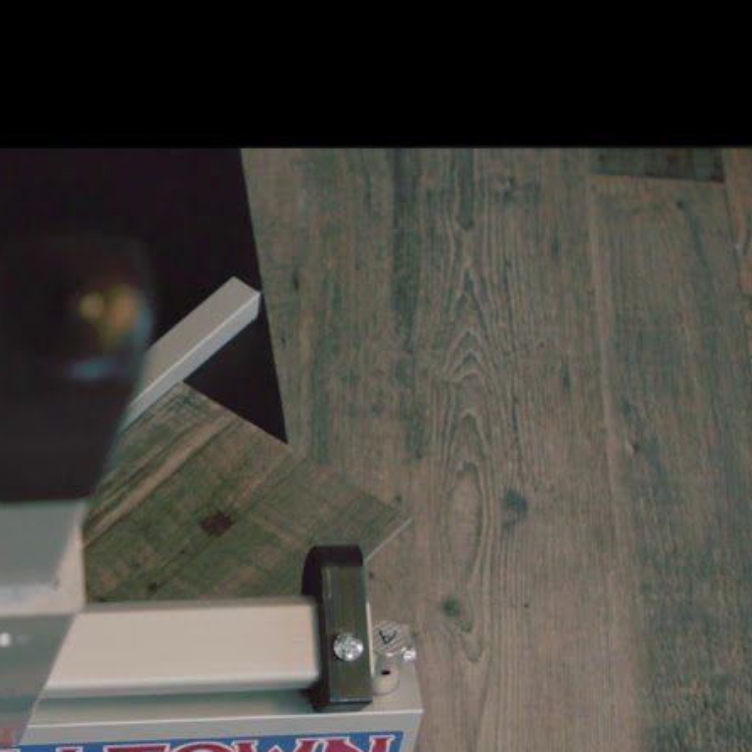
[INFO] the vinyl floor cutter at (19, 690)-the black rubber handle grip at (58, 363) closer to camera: the black rubber handle grip
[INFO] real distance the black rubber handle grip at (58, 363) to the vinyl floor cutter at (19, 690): 202 millimeters
